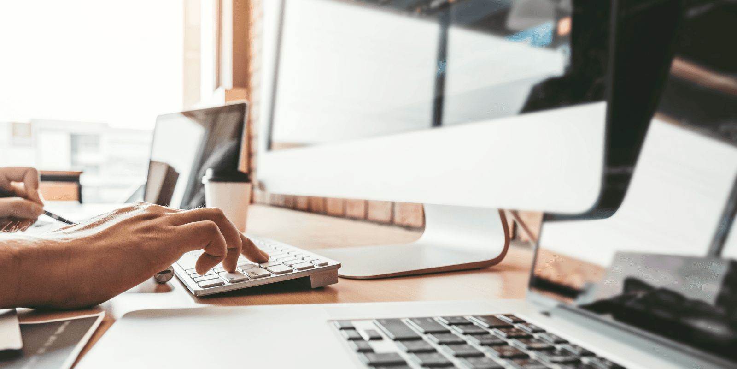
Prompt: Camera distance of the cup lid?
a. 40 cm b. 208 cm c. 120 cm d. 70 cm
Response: d

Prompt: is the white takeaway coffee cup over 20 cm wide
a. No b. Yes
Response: a

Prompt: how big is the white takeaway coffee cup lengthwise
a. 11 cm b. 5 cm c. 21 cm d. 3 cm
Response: a

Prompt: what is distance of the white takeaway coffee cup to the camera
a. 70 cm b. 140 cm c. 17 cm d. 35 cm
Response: a

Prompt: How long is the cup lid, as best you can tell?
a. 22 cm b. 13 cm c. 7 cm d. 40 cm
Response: c

